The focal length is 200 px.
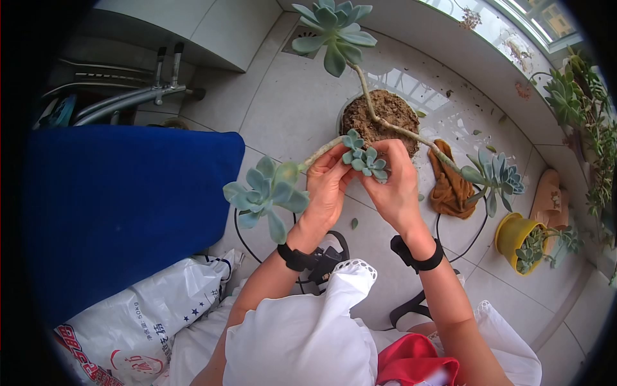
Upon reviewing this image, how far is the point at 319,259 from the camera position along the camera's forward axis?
12.94 inches

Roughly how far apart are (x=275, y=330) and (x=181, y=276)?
0.436 m

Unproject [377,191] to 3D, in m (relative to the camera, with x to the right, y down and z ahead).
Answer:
(0.075, -0.014, 0.278)

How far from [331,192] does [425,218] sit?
0.296 metres

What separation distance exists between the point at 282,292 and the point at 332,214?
0.517 feet

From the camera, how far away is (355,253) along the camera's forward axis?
50.0cm

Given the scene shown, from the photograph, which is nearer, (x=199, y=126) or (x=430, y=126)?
(x=199, y=126)

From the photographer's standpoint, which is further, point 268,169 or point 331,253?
point 331,253

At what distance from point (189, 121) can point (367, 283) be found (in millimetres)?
673

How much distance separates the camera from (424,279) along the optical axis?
29.0cm

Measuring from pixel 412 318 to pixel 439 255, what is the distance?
0.297m

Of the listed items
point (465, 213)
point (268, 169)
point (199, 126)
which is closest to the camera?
point (268, 169)

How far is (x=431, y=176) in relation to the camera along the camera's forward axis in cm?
42.8

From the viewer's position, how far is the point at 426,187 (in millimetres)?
435

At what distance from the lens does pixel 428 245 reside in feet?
0.889

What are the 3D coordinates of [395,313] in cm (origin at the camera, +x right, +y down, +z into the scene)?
(21.3, 33.6, 50.6)

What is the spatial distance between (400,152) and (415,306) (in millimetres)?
430

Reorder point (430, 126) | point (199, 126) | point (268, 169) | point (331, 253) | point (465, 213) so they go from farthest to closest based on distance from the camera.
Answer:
point (430, 126) > point (199, 126) > point (465, 213) > point (331, 253) > point (268, 169)

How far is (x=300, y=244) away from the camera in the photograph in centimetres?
30.6

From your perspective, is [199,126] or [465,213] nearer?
[465,213]

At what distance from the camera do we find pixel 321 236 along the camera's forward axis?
32.1 centimetres

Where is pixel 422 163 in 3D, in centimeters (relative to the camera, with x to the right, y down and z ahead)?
(23.0, -9.2, 42.6)

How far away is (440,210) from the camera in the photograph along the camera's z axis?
0.430 metres
